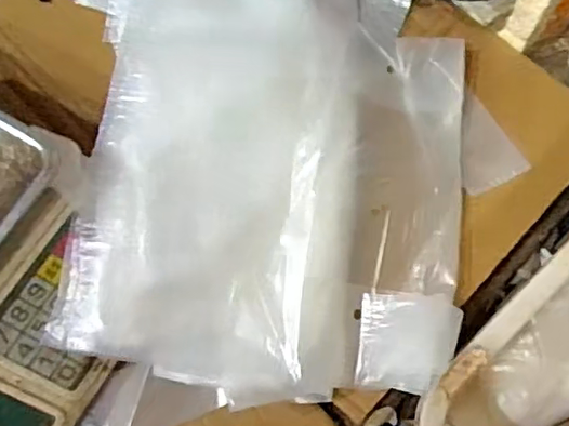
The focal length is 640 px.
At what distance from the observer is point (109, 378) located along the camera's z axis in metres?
0.46

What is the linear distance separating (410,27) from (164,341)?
0.32 meters

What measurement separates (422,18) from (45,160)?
13.10 inches

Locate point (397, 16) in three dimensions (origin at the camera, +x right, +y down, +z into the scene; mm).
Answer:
(99, -170, 538)

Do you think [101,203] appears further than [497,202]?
No

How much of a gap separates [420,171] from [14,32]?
375 millimetres

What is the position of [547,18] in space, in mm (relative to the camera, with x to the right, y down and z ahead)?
(214, -158, 500)

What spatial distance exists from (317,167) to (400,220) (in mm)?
73

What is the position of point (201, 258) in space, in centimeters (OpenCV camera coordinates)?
(-5.5, 3.0, 44.3)

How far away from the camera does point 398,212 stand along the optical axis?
0.47 m

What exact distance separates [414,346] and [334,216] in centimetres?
10.6

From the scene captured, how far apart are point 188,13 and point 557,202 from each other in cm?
31.9

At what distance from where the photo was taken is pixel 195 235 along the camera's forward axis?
44.6 cm

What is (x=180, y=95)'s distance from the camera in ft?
1.50

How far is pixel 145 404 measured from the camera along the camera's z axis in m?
0.45

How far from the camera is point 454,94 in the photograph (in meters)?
0.51

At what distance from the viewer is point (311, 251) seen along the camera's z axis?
1.475ft

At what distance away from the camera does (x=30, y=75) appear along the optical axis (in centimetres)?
54.7

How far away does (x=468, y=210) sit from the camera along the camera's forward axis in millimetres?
484
